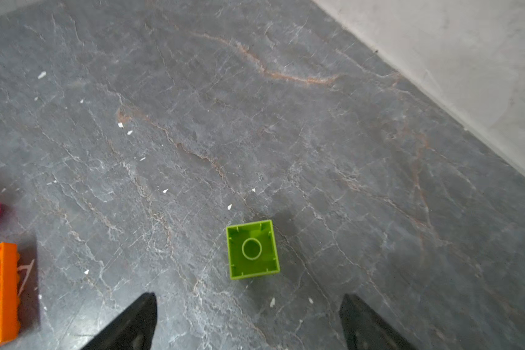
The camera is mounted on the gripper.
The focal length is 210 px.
How far away does the lime square brick at pixel (252, 248) sit from the point where this was shot?

~14.0 centimeters

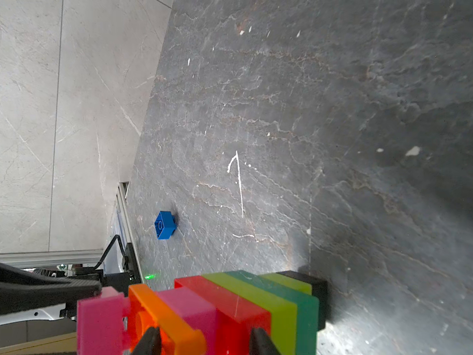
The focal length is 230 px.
How far away does the red block sit from the point where this was shot?

~11.8 centimeters

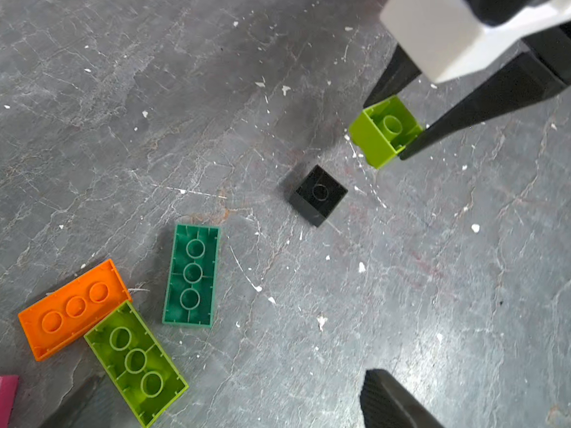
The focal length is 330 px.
How far away does the dark green brick at pixel (191, 274) sit from the point where this was shot?

~22.6 centimeters

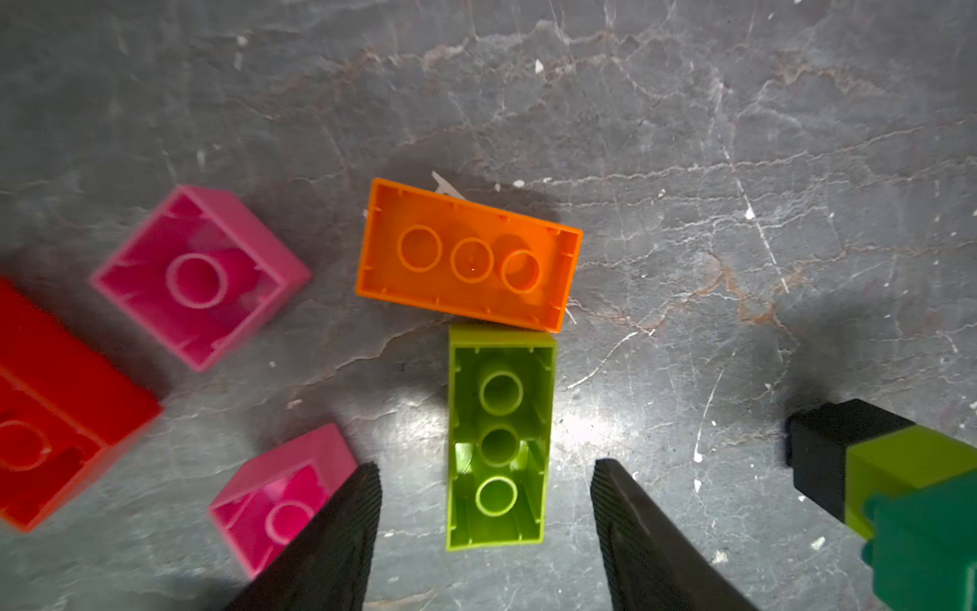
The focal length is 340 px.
How far away does the lime brick at pixel (497, 439) sit from the point where this was shot?

~10.8 centimeters

